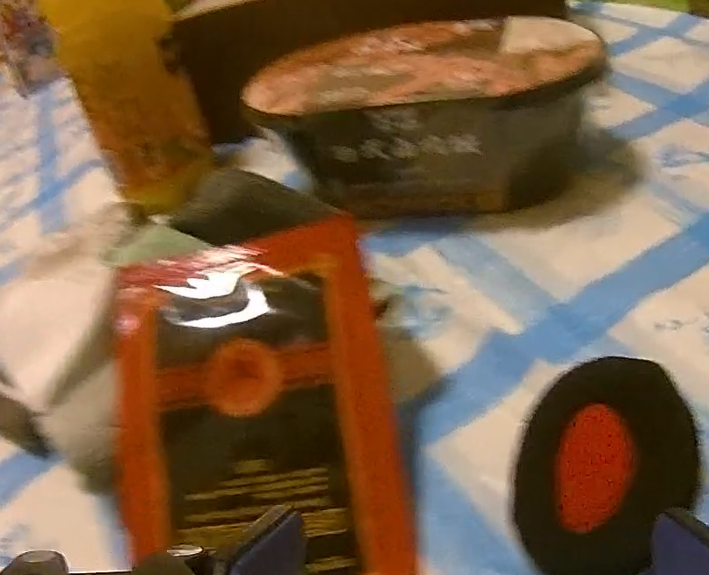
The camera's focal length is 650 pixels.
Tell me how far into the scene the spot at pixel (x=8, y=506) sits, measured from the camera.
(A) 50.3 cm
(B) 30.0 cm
(B) 30.0 cm

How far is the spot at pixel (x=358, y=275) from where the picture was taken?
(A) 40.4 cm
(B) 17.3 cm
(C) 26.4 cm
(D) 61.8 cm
(C) 26.4 cm

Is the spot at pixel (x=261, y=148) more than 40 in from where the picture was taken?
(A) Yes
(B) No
(B) No

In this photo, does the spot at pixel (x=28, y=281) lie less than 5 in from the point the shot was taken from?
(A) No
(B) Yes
(A) No

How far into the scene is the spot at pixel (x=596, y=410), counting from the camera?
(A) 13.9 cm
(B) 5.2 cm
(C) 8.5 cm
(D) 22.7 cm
(D) 22.7 cm

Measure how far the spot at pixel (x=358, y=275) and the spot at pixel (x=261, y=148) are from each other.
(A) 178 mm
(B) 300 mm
(B) 300 mm

